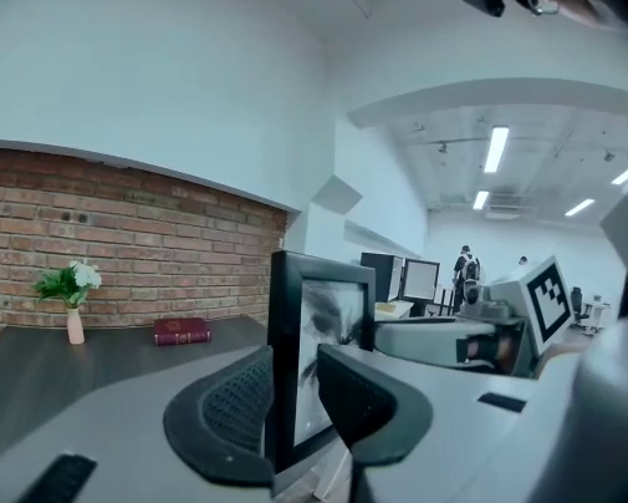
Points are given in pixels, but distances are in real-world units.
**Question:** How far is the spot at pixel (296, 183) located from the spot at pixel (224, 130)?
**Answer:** around 51.0 cm

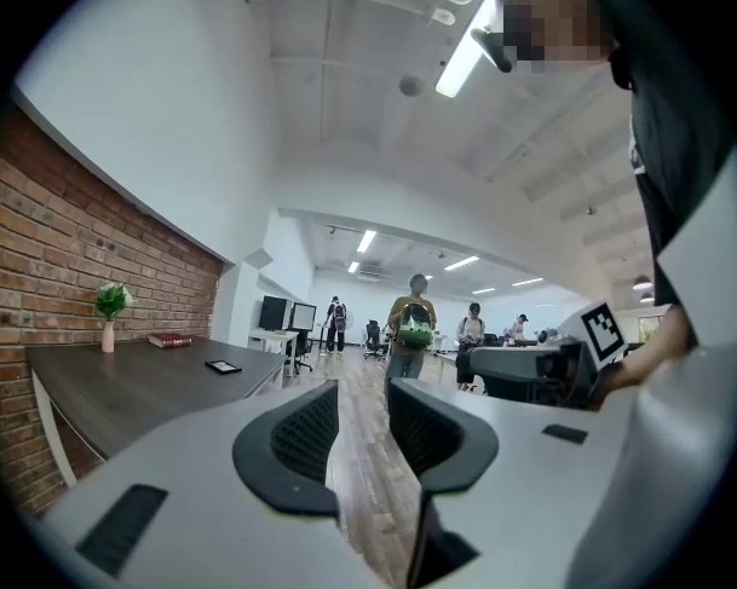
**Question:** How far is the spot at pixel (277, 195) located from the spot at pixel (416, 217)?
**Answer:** around 160.7 cm

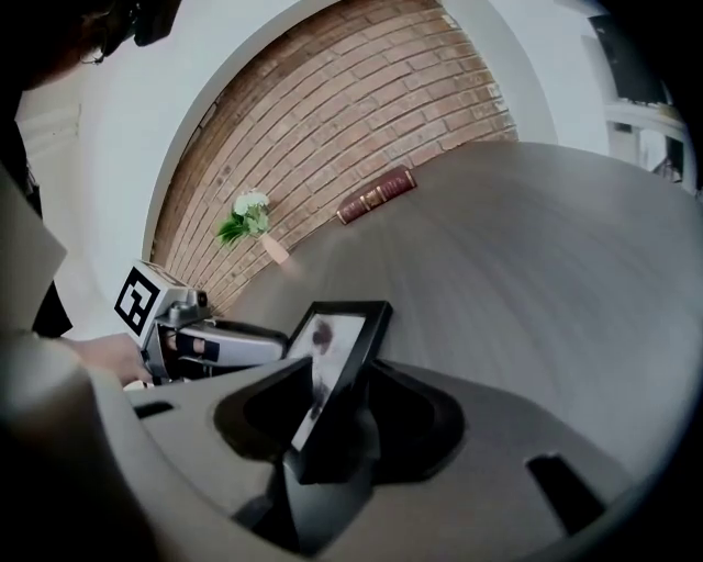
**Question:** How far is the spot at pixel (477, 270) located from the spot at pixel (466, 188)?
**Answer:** around 19.7 cm

